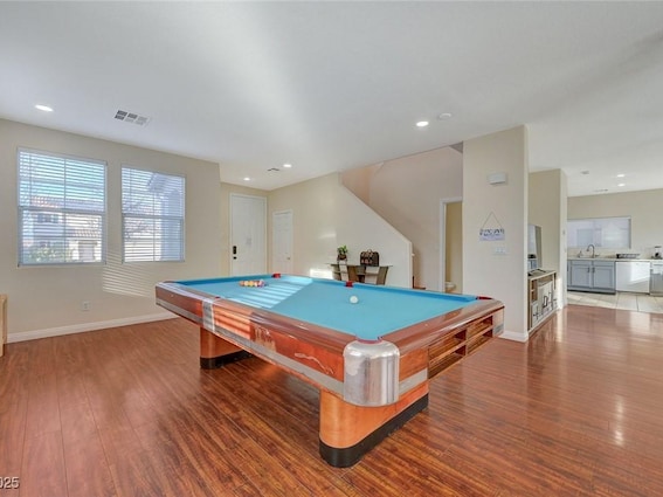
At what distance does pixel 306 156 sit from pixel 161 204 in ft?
7.72

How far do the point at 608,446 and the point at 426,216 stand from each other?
4.98 meters

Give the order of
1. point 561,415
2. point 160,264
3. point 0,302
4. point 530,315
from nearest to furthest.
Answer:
point 561,415 → point 0,302 → point 530,315 → point 160,264

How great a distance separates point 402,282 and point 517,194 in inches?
89.1

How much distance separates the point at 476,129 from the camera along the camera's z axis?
12.3ft

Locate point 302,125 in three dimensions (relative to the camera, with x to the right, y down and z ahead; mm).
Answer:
(-352, -1464, 3688)

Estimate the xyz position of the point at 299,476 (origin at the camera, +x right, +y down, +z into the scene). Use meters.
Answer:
(-0.15, 1.10, 1.49)

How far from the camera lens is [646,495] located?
1407 mm

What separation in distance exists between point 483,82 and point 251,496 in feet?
10.9

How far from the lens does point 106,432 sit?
1824mm

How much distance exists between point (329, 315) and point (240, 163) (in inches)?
167

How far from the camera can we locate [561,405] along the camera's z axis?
7.18ft

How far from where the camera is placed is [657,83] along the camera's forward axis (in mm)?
2755

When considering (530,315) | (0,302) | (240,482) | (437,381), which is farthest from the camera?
(530,315)

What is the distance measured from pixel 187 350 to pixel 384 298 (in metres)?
2.27

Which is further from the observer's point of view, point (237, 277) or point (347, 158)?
point (347, 158)

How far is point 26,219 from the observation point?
3625 millimetres

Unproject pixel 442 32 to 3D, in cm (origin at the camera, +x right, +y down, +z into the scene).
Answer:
(74, -145, 209)

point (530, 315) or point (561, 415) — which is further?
point (530, 315)

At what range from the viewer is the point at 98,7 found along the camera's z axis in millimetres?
1859

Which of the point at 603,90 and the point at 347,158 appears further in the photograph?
the point at 347,158

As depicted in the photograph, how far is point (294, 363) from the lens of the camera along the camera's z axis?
1.34m

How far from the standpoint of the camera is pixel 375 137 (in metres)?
4.09
